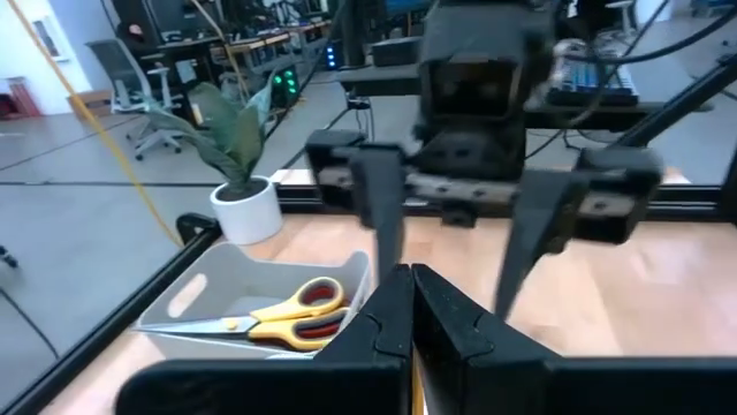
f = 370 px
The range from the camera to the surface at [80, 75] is 493 cm.
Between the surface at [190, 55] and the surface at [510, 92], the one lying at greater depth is the surface at [190, 55].
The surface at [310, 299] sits 37 cm from the camera.
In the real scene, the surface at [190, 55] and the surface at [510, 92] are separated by 452 cm, point to point.
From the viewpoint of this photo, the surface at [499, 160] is 20 cm away.
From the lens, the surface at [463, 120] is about 20 cm away.
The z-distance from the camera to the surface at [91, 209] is 289 cm.
